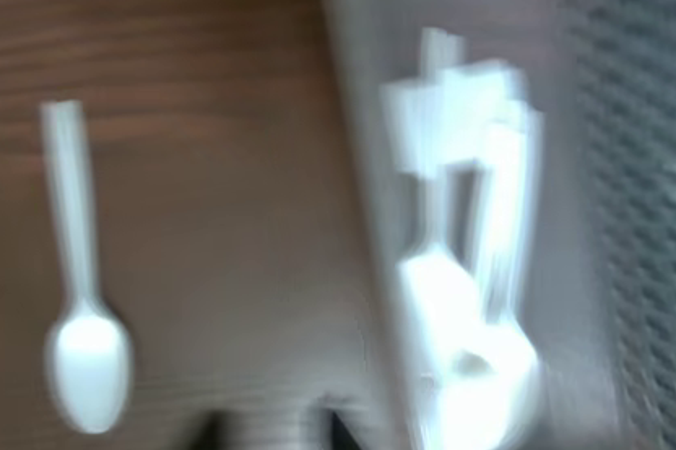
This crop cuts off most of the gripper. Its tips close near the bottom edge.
The Euclidean distance from the gripper fingertips to the spoon seen at (x=90, y=343) is 8 inches.
